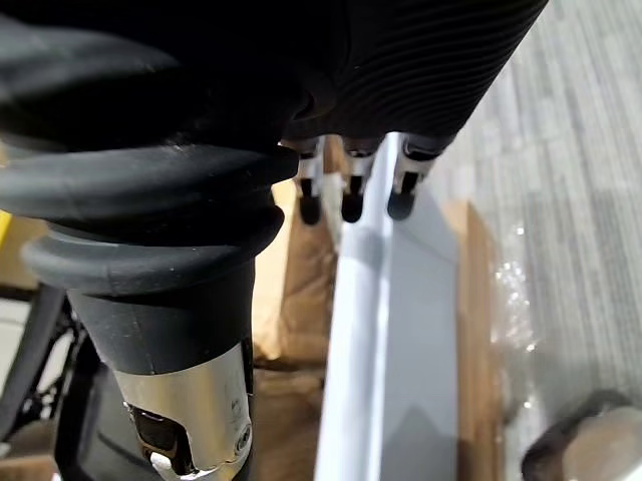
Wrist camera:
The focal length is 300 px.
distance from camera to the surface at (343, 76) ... 0.073 m
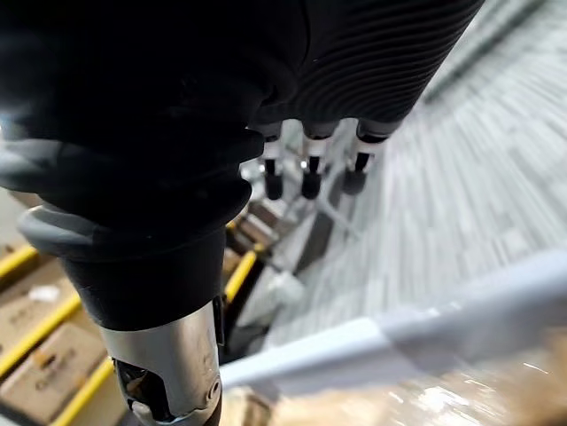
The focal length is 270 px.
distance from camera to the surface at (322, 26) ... 0.059 m
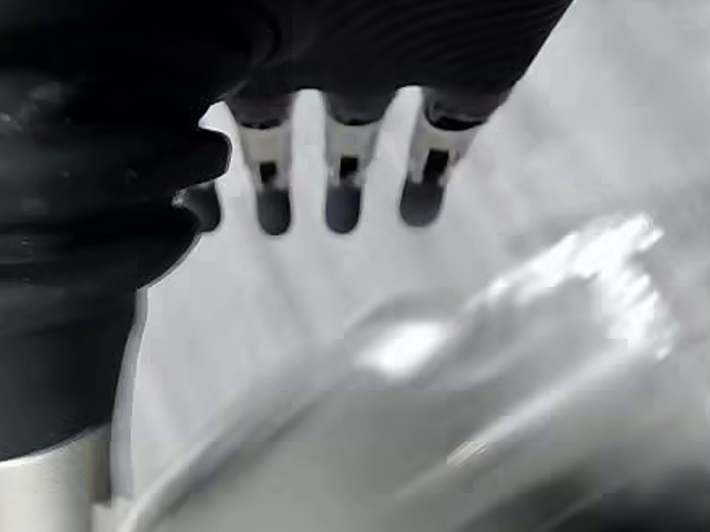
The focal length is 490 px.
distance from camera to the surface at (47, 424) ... 0.059 m
